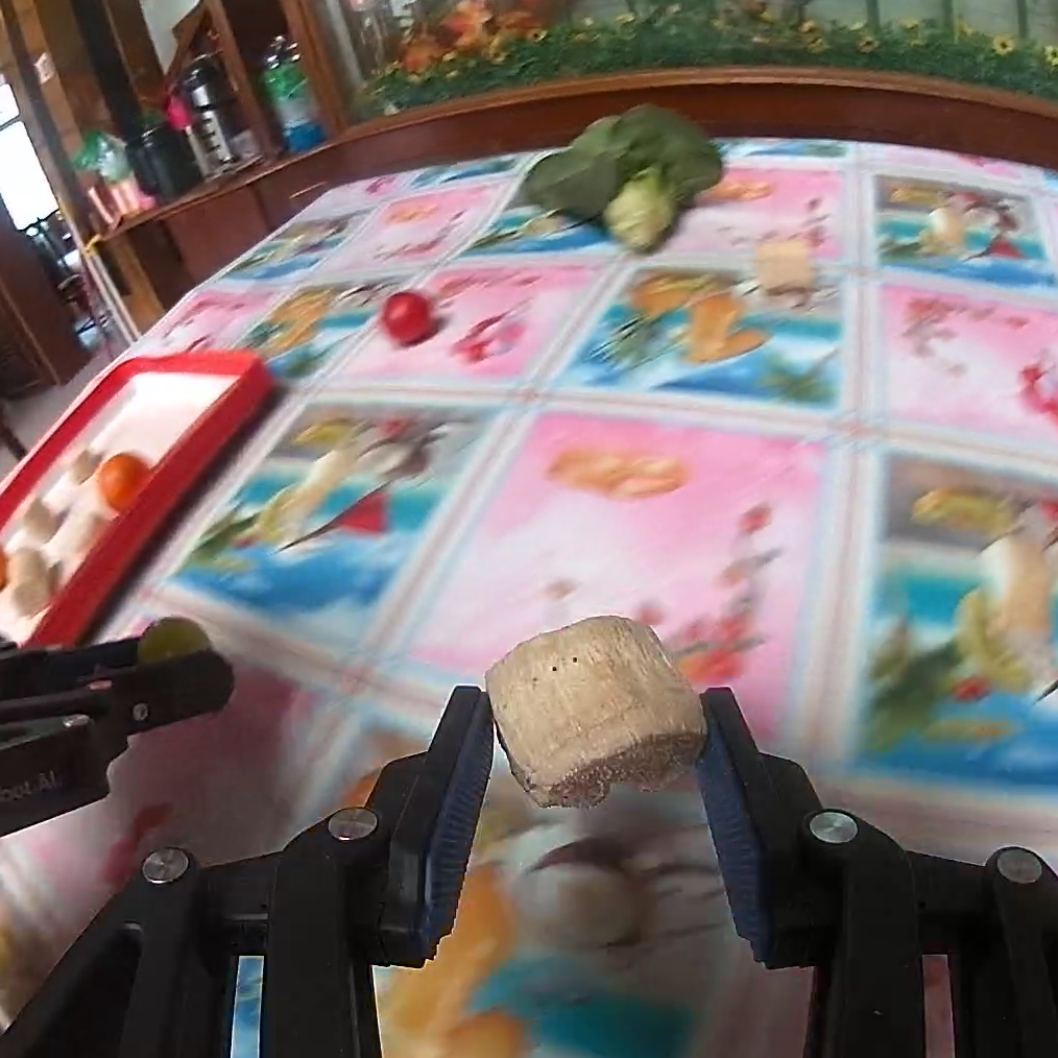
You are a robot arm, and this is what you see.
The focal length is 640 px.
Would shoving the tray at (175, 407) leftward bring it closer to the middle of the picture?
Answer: No.
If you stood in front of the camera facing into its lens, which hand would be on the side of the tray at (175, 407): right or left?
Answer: Right.
